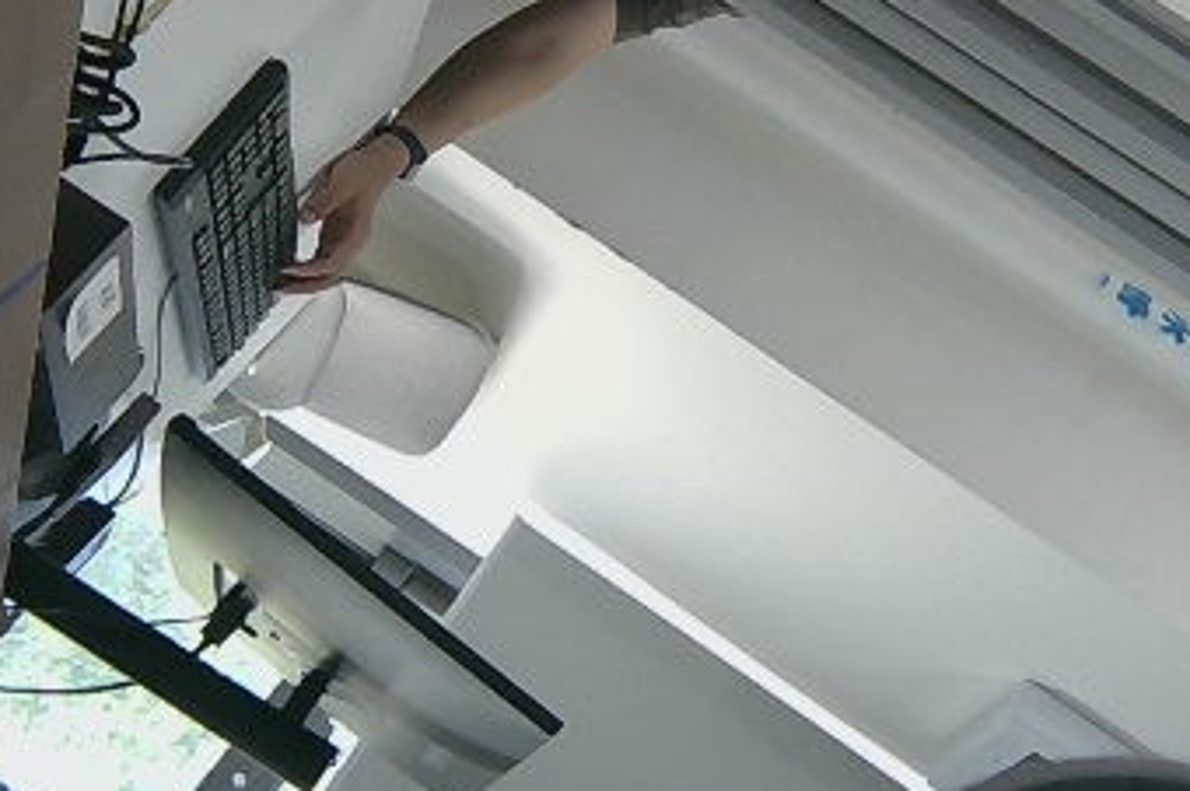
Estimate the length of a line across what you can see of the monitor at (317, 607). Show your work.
Physical size ≈ 31.8 cm
Edges: (161, 472), (505, 770)
Size in the image = sqrt((505 - 161)^2 + (770 - 472)^2) = 455 px
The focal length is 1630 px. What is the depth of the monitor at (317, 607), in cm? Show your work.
Distance = focal length * physical size / size in the image = 1630 * 31.8 / 455 = 113.9 cm
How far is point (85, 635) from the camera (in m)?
1.22
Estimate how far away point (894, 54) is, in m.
0.47
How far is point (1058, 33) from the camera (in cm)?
43.3
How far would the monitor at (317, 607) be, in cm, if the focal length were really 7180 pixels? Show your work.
Distance = focal length * physical size / size in the image = 7180 * 31.8 / 455 = 501.8 cm
